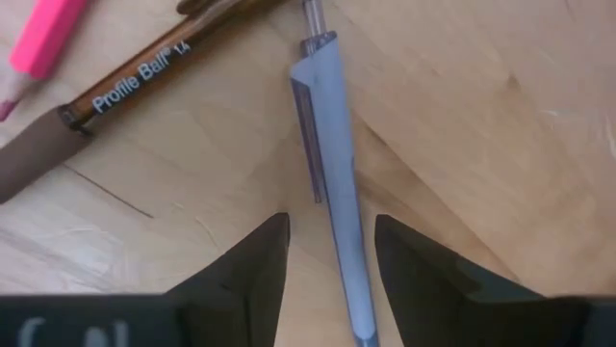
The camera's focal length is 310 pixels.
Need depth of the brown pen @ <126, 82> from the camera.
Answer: 77 millimeters.
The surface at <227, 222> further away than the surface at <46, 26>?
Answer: Yes.
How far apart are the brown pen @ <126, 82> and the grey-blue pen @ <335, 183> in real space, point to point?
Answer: 64 millimeters.
